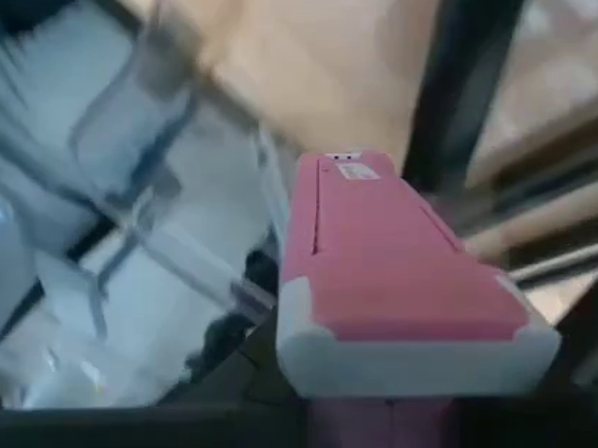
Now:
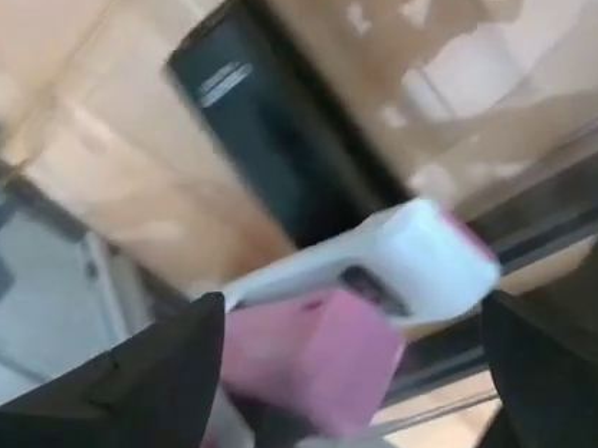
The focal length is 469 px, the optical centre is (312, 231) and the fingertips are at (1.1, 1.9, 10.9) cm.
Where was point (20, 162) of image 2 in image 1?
[211, 63]
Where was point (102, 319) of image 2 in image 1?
[272, 202]
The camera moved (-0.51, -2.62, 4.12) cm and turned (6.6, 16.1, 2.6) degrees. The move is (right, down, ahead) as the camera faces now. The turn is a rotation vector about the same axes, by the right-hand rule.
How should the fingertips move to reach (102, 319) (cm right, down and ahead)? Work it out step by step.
Match in image 1: (272, 202)
Lens distortion: small
Without the rotation = (272, 202) rotated by (-6.6, -16.1, -2.6) degrees = (132, 261)
Shift in y = 261 − 319 = -58 px
Pixels from centre = 261 − 231 = 30 px
Depth = (focal length × move down − pixels from centre × move ahead) ÷ shift = (469 × (-2.62) − 30 × 4.12) ÷ (-58) = (-1228.78 − 123.6) ÷ (-58) = -1352.38 ÷ (-58) = 23.3 cm
Right of the camera = (x − centre x) × depth ÷ focal length = (102 − 312) × 23.3 ÷ 469 = -10.4 cm
Down from the camera = (y − centre y) × depth ÷ focal length = (319 − 231) × 23.3 ÷ 469 = 4.4 cm
Offset = (right, down, depth) − fingertips = (-10.4, 4.4, 23.3) − (1.1, 1.9, 10.9) = (-11.5, 2.5, 12.4) cm
Between the fingers? no
